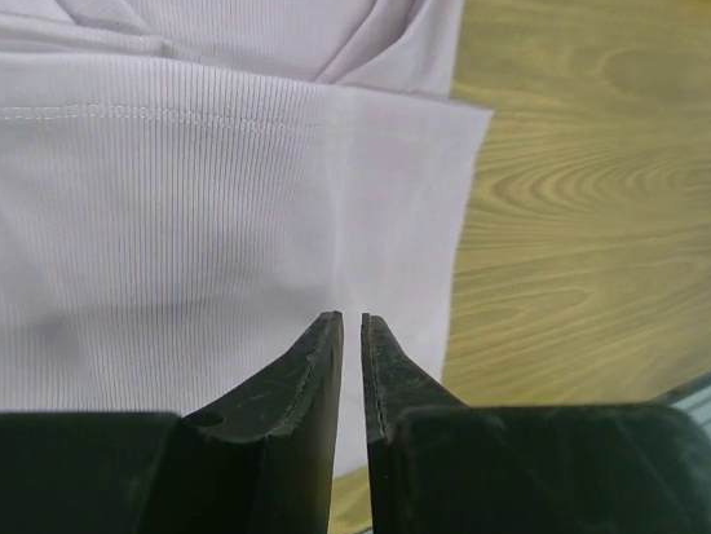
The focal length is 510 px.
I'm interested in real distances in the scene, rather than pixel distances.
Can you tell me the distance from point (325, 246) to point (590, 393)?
266 mm

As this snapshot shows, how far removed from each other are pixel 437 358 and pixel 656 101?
0.755 feet

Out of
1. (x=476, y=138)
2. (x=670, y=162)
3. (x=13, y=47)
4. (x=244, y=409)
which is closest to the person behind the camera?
(x=244, y=409)

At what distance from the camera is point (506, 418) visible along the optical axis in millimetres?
34

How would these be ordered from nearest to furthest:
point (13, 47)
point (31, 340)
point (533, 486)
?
point (533, 486), point (13, 47), point (31, 340)

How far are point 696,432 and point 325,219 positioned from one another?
0.184 meters

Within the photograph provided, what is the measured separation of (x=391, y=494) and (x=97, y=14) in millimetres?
168

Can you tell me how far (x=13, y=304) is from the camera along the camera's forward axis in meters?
0.166

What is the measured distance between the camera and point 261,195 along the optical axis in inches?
7.58

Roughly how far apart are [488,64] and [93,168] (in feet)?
0.604

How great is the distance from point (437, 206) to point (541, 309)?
11.6 cm

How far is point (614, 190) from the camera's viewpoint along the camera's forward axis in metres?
0.328

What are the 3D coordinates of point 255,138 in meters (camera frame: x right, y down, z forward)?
(-0.036, -0.046, 0.184)

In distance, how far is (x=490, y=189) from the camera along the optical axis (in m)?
0.267

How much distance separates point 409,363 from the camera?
0.334ft

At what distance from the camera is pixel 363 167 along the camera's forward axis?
0.217m

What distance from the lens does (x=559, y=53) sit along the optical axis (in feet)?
0.888

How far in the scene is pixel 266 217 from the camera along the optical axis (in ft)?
0.644

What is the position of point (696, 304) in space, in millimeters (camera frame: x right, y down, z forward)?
(301, 33, 433)

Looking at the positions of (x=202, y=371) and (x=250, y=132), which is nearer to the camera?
(x=250, y=132)

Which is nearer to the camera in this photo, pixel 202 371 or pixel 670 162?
pixel 202 371

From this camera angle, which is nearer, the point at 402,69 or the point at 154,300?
the point at 154,300

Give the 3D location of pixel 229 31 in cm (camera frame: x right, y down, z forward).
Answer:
(-4.5, -8.3, 18.0)
